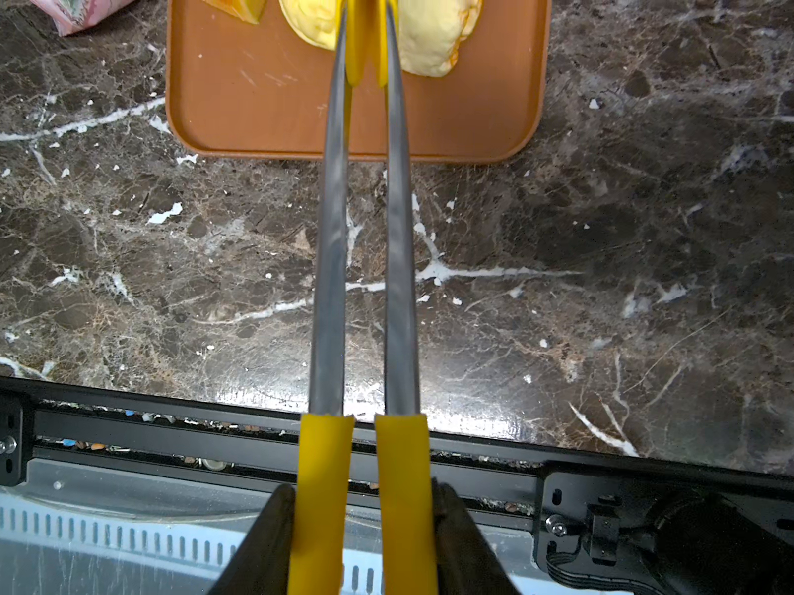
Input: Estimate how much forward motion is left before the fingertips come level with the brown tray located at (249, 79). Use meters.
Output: about 0.233 meters
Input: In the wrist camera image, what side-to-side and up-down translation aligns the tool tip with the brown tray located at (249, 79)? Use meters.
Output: 0.085 meters to the left, 0.118 meters up
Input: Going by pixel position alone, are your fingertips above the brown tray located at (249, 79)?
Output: no
